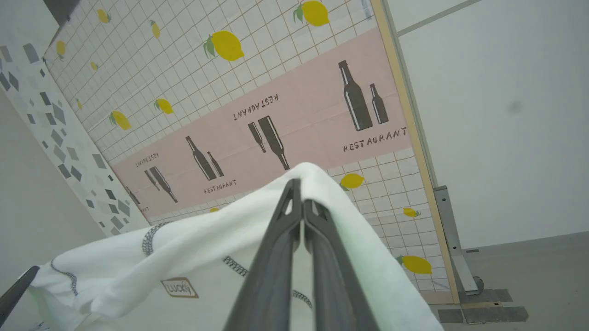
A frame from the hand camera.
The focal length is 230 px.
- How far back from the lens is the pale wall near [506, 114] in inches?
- I'd estimate 25.2 in.
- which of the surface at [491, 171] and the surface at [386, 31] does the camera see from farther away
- the surface at [491, 171]
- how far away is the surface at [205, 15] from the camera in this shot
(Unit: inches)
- Looks like 24.8 in.
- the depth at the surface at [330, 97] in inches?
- Roughly 24.0 in from the viewpoint.
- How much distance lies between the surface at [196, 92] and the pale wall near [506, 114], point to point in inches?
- Straight line: 37.3 in.
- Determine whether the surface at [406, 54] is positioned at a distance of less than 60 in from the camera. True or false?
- True.
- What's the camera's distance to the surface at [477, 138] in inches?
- Looks like 27.1 in.
